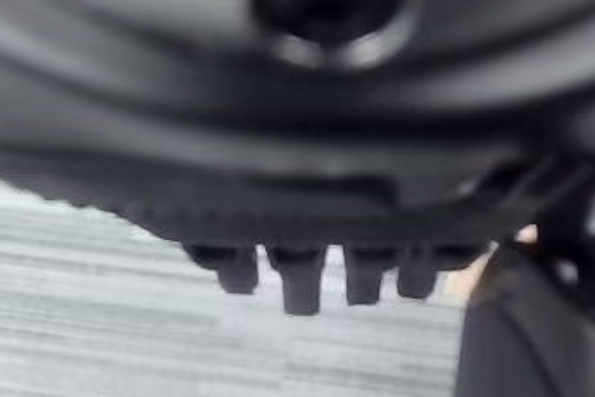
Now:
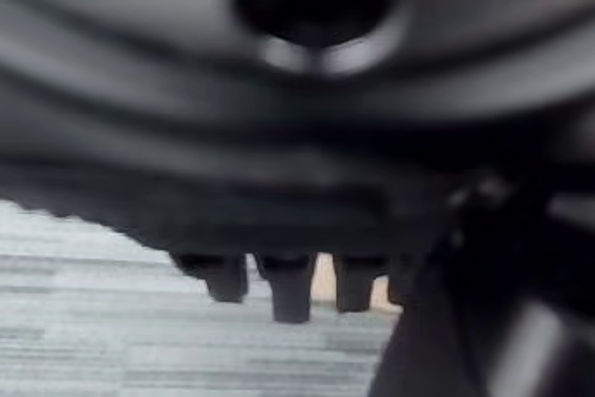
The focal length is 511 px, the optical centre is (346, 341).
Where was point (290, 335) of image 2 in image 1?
[443, 344]
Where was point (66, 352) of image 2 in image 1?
[237, 342]
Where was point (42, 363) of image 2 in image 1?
[216, 350]
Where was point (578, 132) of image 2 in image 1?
on the gripper
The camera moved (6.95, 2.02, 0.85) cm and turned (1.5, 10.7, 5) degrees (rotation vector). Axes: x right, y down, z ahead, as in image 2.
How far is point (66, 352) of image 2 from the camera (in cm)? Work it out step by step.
In image 1: (237, 342)
Lens distortion: small
Without the rotation = (237, 342) rotated by (-1.5, -10.7, -5) degrees = (133, 370)
Parallax in x = 133 − 66 = 67 px
Pixels from centre = 133 − 346 = -213 px
Depth = (focal length × move right − pixels from centre × move ahead) ÷ parallax = (511 × 6.95 − (-213) × 0.85) ÷ 67 = (3551.45 − (-181.05)) ÷ 67 = 3732.5 ÷ 67 = 55.7 cm
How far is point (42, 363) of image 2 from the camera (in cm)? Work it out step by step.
In image 1: (216, 350)
Lens distortion: small
Without the rotation = (216, 350) rotated by (-1.5, -10.7, -5) degrees = (110, 381)
Parallax in x = 110 − 42 = 68 px
Pixels from centre = 110 − 346 = -236 px
Depth = (focal length × move right − pixels from centre × move ahead) ÷ parallax = (511 × 6.95 − (-236) × 0.85) ÷ 68 = (3551.45 − (-200.6)) ÷ 68 = 3752.05 ÷ 68 = 55.2 cm
